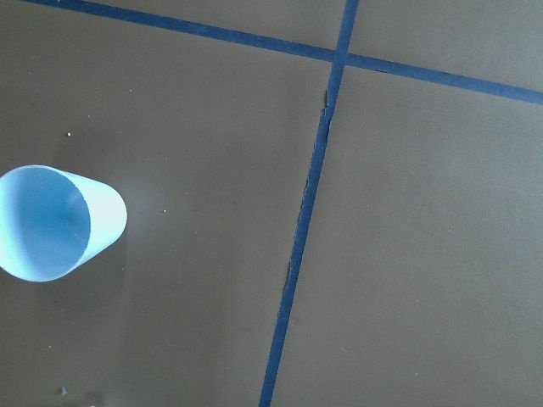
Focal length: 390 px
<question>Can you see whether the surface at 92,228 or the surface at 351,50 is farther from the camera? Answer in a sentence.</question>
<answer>Comparing the surface at 92,228 with the surface at 351,50, the object at greater depth is the surface at 351,50.</answer>
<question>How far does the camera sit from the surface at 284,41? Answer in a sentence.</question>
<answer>From the lens, the surface at 284,41 is about 332 millimeters away.</answer>
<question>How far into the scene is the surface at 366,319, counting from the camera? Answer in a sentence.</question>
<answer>The photo places the surface at 366,319 at a depth of 341 millimeters.</answer>
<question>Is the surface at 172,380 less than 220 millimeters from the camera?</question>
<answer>no</answer>
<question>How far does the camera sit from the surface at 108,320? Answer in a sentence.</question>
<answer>The surface at 108,320 sits 347 millimeters from the camera.</answer>
